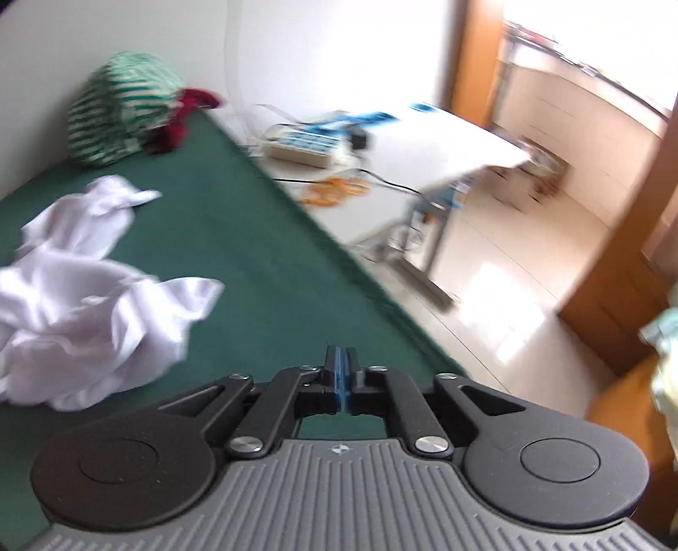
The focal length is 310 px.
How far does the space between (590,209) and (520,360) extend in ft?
5.078

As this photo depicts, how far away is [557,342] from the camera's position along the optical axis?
1.102 m

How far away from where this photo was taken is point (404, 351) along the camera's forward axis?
215 mm

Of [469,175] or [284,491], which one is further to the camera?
[469,175]

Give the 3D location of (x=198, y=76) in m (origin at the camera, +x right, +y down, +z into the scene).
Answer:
(-0.314, -0.459, 0.543)

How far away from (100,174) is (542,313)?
157.6cm

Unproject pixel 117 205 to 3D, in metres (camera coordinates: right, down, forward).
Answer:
(-0.261, -0.089, 0.296)

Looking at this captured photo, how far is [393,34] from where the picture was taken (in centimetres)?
72.3

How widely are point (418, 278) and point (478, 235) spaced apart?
524 millimetres

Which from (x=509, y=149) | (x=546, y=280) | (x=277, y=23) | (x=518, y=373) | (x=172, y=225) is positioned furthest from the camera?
(x=546, y=280)

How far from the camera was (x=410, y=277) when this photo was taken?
50.72 inches

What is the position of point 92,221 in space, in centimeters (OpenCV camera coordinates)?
(-27.2, -6.6, 26.5)

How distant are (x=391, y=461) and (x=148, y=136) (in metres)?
0.574

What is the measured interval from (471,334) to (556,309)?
0.517 m

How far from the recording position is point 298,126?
750 mm

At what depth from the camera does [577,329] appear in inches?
44.16

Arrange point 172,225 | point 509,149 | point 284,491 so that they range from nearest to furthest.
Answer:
point 284,491
point 172,225
point 509,149

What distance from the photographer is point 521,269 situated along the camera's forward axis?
136.7cm

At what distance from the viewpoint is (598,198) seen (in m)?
1.629

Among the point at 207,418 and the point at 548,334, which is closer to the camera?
the point at 207,418

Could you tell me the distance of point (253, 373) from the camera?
0.200 meters

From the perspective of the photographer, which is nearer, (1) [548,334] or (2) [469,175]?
(2) [469,175]

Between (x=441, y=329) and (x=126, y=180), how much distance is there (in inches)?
43.01
